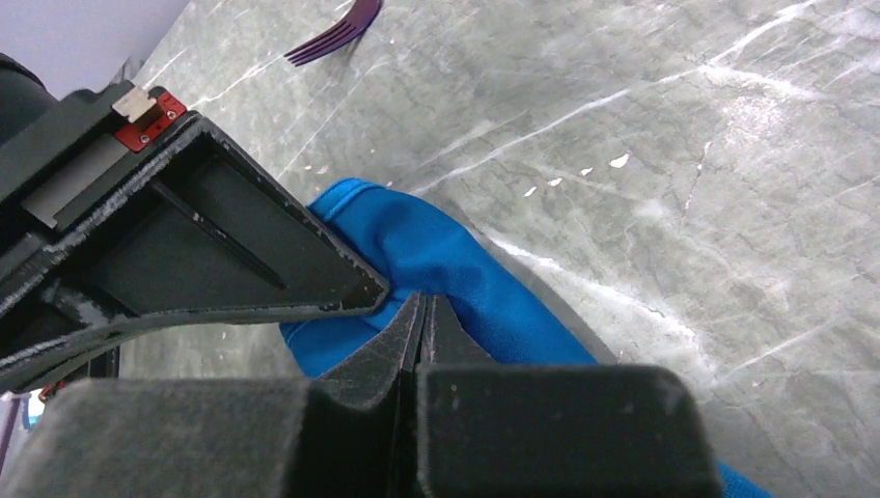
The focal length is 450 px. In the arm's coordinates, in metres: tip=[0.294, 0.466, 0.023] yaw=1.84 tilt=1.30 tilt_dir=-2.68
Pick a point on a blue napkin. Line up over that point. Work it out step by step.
Blue napkin: pixel (413, 243)
Going straight down, the gripper lands at: (451, 310)
Offset right in the picture ≈ -0.005 m
Offset up in the picture ≈ 0.021 m
Picture right, in the arm's axes = (cos(yaw), sin(yaw)) = (cos(1.84), sin(1.84)) = (-0.266, 0.964)
Picture up, in the arm's axes = (-sin(yaw), cos(yaw)) = (-0.964, -0.266)
Move = offset right · picture right + offset up · picture up = -0.005 · (-0.266, 0.964) + 0.021 · (-0.964, -0.266) = (-0.019, -0.010) m
New position = tip + move = (0.294, 0.466) + (-0.019, -0.010) = (0.275, 0.456) m
Distance to move = √((-0.019)² + (-0.010)²) = 0.021 m
Lined up before moving (within 0.02 m)? 0.021 ≥ 0.02, so no
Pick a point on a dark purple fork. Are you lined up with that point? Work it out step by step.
Dark purple fork: pixel (353, 25)
Going straight down, the gripper lands at: (451, 310)
Offset right in the picture ≈ -0.058 m
Offset up in the picture ≈ 0.160 m
Picture right, in the arm's axes = (cos(yaw), sin(yaw)) = (cos(1.84), sin(1.84)) = (-0.266, 0.964)
Picture up, in the arm's axes = (-sin(yaw), cos(yaw)) = (-0.964, -0.266)
Move = offset right · picture right + offset up · picture up = -0.058 · (-0.266, 0.964) + 0.160 · (-0.964, -0.266) = (-0.139, -0.098) m
New position = tip + move = (0.294, 0.466) + (-0.139, -0.098) = (0.155, 0.368) m
Distance to move = √((-0.139)² + (-0.098)²) = 0.170 m
Lined up (within 0.02 m)? 0.170 ≥ 0.02, so no
